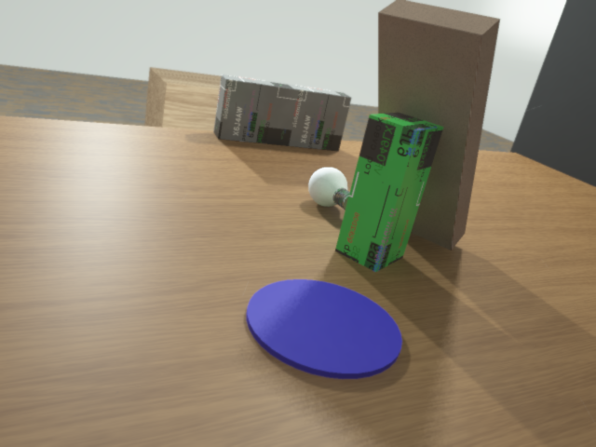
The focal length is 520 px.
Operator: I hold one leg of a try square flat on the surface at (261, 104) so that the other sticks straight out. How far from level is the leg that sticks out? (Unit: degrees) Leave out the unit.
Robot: 0
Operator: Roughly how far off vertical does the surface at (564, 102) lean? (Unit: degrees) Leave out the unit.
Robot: 0
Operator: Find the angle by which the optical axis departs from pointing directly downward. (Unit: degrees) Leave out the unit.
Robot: 67
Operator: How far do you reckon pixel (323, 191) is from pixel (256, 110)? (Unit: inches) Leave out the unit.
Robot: 8.5
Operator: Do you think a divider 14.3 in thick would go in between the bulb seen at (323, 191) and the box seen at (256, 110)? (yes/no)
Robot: no
